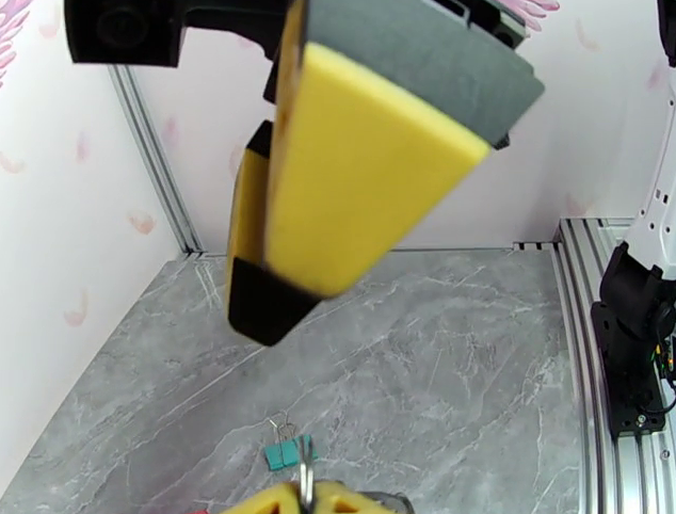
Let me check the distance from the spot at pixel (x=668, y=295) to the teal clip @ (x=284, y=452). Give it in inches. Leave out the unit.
16.5

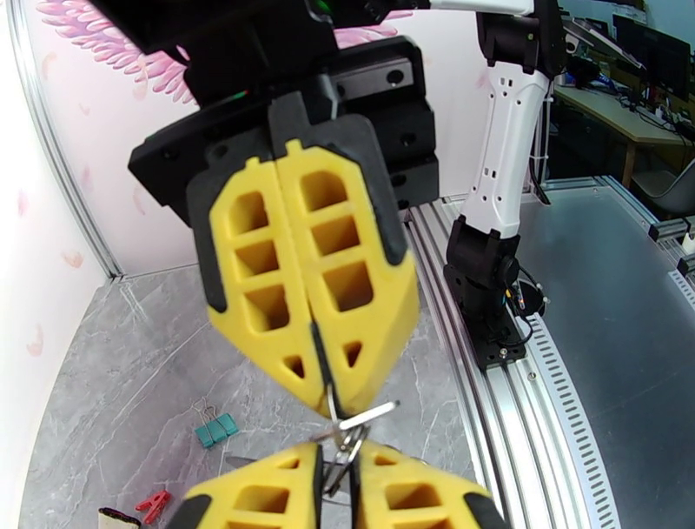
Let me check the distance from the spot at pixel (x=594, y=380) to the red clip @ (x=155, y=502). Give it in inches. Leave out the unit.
22.5

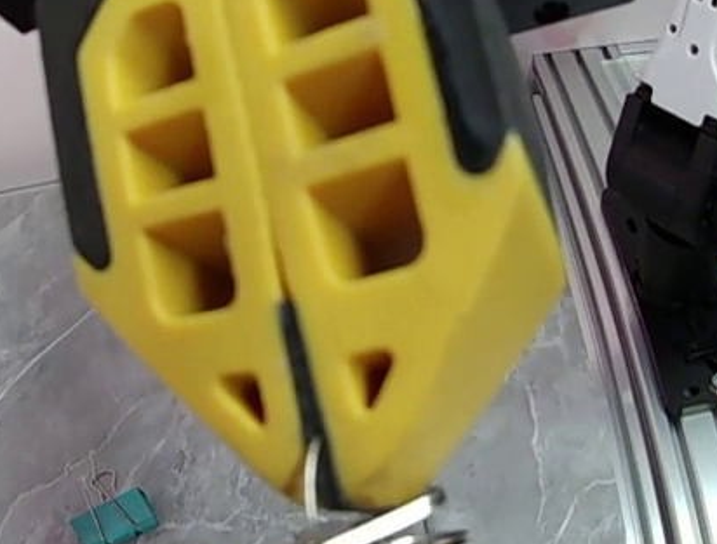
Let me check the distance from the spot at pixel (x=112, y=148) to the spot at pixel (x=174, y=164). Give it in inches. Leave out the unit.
0.3

